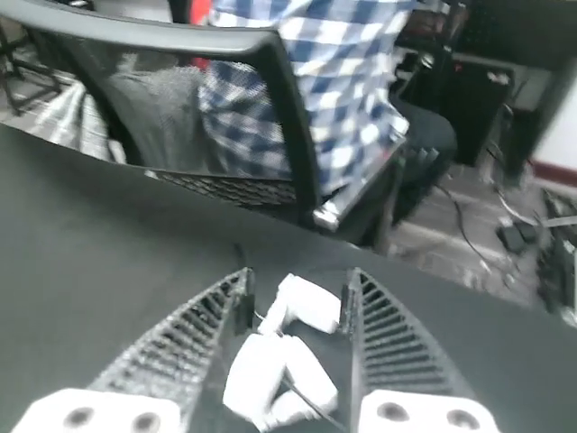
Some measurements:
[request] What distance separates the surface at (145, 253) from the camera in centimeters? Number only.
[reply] 40.0
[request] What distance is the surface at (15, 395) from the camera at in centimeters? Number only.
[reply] 31.5
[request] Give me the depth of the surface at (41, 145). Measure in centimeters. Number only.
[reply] 51.9
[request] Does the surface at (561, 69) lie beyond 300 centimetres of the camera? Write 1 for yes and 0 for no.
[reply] 0
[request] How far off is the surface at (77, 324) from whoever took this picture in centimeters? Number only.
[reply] 35.3
